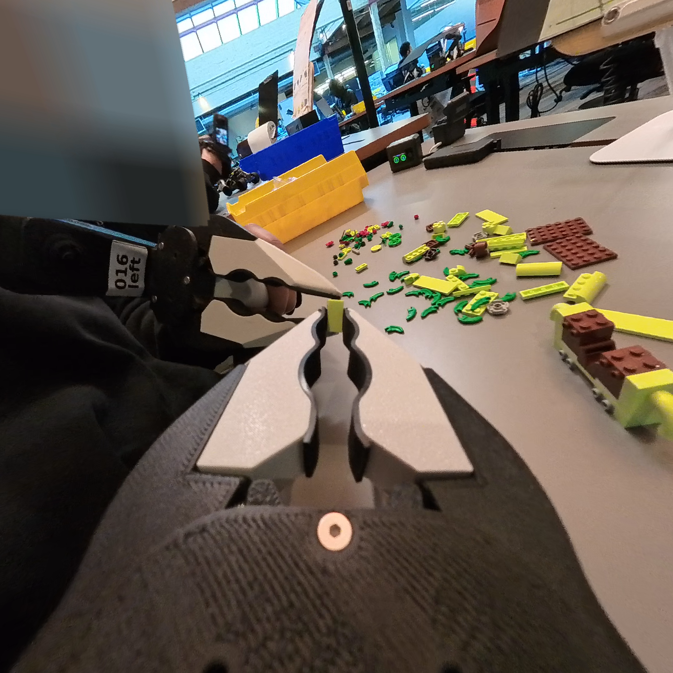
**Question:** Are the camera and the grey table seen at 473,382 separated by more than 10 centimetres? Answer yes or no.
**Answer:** yes

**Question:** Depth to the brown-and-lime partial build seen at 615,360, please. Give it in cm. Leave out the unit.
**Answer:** 13.9

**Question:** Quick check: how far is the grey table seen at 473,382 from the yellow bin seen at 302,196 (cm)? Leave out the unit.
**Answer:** 52.3

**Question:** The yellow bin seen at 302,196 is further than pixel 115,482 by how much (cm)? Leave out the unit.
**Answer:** 39.1

